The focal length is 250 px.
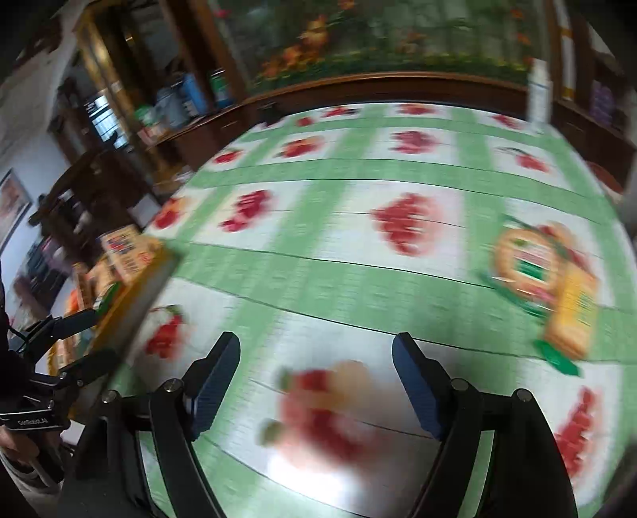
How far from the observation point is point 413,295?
0.618 ft

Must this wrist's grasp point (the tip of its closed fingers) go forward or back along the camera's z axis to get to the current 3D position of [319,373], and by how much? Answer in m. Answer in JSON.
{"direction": "forward", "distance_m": 0.042}

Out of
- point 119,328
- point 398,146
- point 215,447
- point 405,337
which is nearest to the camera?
point 405,337

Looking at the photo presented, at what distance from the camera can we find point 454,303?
0.567ft

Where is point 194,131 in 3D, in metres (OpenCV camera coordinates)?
(-0.777, -0.885, 1.254)

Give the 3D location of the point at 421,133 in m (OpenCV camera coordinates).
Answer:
(0.184, -0.236, 0.351)

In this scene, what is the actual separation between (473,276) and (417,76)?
1.123 m

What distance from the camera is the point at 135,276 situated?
0.822ft

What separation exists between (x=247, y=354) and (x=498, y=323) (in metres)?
0.209

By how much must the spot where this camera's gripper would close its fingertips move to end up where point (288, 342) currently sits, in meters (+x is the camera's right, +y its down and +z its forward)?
(-0.023, 0.023, 0.065)

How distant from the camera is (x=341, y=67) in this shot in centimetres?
92.6

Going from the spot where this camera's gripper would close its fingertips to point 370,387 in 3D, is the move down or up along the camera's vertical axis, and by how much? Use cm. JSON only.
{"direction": "down", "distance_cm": 4.6}

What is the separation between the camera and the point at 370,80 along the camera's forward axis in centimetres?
89.8

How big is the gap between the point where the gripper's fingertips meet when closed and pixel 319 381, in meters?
0.060

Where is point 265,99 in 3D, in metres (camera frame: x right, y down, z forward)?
(-0.284, -0.969, 1.133)

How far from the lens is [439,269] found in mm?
195

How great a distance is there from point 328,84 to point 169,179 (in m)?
1.650

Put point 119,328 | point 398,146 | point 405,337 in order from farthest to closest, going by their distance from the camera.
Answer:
point 398,146, point 119,328, point 405,337

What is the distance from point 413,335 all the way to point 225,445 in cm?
17.2

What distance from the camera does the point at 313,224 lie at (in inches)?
10.73

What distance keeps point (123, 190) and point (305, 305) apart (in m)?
3.837

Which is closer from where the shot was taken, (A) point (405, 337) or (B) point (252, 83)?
(A) point (405, 337)

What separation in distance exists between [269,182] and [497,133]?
1.418ft

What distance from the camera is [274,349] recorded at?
0.193m

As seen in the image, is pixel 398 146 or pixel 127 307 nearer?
pixel 127 307

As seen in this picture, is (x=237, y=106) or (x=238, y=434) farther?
(x=237, y=106)

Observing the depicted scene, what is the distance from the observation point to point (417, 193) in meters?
0.261
